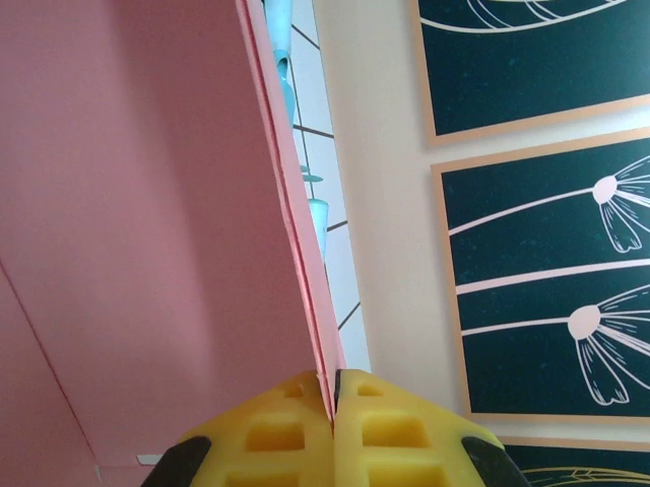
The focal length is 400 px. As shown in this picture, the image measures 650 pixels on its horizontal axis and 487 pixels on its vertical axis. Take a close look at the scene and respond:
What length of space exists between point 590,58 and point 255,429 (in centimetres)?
49.9

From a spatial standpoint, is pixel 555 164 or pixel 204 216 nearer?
pixel 204 216

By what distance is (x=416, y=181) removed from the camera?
18.99 inches

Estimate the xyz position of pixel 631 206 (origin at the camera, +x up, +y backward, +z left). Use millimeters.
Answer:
(44, -419, -323)

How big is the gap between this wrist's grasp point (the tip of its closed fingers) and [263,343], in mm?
32

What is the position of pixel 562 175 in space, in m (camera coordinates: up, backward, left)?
(0.079, -0.434, -0.259)

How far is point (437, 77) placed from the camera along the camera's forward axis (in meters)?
0.457

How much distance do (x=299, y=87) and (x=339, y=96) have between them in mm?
119

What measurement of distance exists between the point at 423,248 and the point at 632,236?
21.9 cm

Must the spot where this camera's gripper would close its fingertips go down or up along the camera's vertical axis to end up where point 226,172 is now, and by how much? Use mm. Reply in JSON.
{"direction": "up", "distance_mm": 54}

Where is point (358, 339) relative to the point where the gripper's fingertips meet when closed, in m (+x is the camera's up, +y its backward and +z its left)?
(-0.071, -0.370, -0.036)

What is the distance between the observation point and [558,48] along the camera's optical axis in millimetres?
416

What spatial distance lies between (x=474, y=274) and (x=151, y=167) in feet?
1.438

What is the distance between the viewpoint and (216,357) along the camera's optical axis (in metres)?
0.121

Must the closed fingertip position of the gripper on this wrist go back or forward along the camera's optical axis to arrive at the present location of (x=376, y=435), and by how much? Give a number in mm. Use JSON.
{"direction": "back", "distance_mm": 23}

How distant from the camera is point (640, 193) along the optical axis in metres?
0.414

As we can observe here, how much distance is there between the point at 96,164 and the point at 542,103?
45.6 cm

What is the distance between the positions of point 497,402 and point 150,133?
52.1cm

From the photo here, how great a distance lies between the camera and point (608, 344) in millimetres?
448

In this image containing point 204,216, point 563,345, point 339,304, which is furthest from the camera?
point 563,345

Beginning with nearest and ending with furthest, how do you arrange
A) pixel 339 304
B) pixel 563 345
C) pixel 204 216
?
pixel 204 216 → pixel 339 304 → pixel 563 345

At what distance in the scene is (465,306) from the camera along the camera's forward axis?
0.490 m

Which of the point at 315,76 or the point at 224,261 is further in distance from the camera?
the point at 315,76

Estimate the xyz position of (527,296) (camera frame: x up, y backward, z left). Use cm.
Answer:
(-5.7, -46.6, -23.7)

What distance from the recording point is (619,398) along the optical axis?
0.453 m

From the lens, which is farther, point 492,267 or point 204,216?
point 492,267

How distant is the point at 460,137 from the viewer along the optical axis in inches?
18.11
